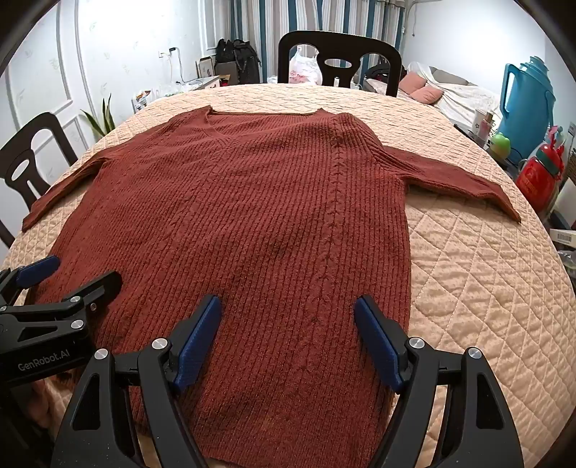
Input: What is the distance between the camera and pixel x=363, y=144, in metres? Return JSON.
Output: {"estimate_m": 0.196}
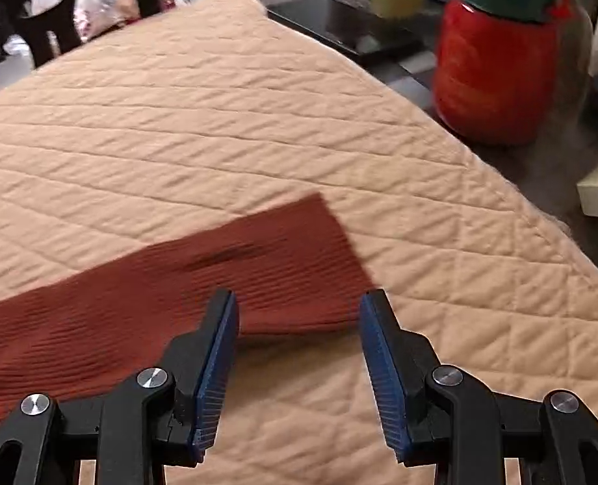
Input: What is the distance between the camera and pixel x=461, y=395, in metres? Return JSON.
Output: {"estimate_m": 0.075}
